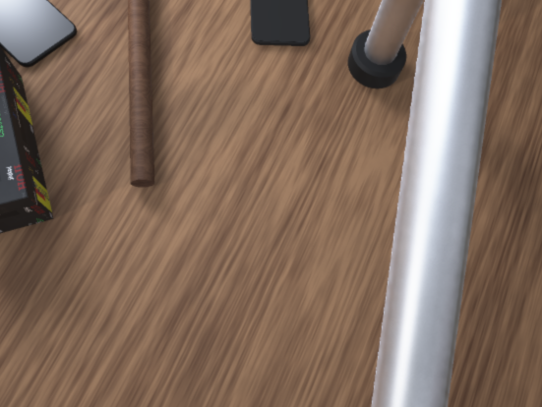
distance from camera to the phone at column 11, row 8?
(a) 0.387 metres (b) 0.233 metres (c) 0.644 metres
c
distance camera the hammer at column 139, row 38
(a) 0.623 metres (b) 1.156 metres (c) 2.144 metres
a
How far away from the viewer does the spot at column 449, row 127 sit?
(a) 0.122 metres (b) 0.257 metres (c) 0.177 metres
b
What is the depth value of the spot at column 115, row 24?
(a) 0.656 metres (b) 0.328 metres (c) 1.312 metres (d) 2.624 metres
a
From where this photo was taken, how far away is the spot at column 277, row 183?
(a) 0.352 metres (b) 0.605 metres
b
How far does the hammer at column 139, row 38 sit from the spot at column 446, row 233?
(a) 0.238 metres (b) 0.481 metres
b
